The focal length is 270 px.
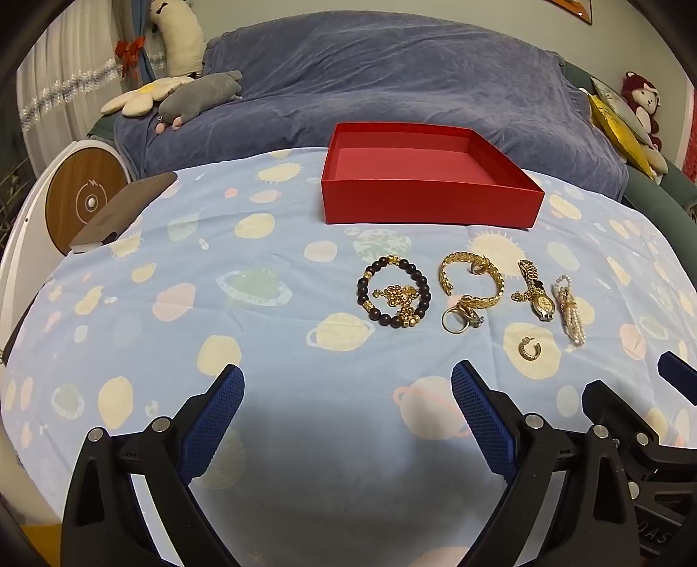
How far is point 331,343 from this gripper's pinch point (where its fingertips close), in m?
0.050

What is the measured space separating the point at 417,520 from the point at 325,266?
0.198 m

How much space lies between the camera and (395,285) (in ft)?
0.689

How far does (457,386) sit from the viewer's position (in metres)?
0.109

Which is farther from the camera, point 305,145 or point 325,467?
point 305,145

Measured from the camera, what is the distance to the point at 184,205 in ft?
1.043

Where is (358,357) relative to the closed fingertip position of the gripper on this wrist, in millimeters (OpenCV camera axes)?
(6, 6, 41)

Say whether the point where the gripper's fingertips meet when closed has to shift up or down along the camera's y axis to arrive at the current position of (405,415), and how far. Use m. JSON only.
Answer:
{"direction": "down", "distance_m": 0.036}

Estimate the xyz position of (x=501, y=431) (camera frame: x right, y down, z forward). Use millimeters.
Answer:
(48, 43, 67)

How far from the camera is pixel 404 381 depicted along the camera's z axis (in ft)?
0.521

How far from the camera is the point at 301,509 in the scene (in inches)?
4.25

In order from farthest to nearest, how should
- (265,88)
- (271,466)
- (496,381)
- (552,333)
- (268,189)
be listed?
(265,88) → (268,189) → (552,333) → (496,381) → (271,466)

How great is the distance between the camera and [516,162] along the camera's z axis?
70.7 cm

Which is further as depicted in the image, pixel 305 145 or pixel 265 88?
pixel 265 88

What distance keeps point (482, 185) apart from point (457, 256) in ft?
0.261

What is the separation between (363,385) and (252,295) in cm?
11.5

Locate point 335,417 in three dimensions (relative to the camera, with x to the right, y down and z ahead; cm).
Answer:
(-0.9, 7.2, 14.5)

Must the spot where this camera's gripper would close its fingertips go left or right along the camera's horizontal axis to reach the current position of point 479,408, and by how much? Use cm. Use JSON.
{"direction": "right", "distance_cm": 4.8}

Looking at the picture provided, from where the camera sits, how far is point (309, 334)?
0.601 feet

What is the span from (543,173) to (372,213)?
34.05 inches

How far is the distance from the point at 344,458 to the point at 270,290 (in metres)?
0.138

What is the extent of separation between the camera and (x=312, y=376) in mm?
162

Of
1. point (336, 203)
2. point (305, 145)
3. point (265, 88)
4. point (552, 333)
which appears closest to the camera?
point (552, 333)

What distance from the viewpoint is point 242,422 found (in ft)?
0.462

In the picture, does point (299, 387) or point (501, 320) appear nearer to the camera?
point (299, 387)

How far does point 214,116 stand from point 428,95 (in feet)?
2.750

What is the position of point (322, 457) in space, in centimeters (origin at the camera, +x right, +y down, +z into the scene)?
(-1.5, 9.0, 12.9)
